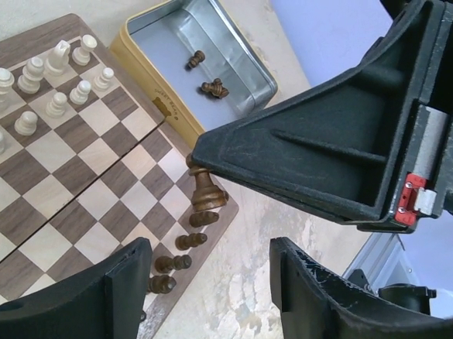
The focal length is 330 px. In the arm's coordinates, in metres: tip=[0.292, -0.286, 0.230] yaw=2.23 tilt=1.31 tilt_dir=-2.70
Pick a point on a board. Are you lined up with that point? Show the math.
Board: at (86, 186)
Spot straight below the gripper: (82, 284)
Gap right in the image ≈ -0.013 m
Gap up in the image ≈ 0.087 m
Image right, in the arm's axes = (cos(yaw), sin(yaw)) = (cos(2.23), sin(2.23)) = (-0.612, 0.790)
Image up, in the arm's axes = (-sin(yaw), cos(yaw)) = (-0.790, -0.612)
Move = gap right × image right + gap up × image up = -0.013 × (-0.612, 0.790) + 0.087 × (-0.790, -0.612) = (-0.061, -0.064) m
Goal = tip + move = (0.292, -0.286) + (-0.061, -0.064) = (0.231, -0.350) m
Distance to move = √((-0.061)² + (-0.064)²) = 0.088 m
Lined up (within 0.02 m)? 0.088 ≥ 0.02, so no
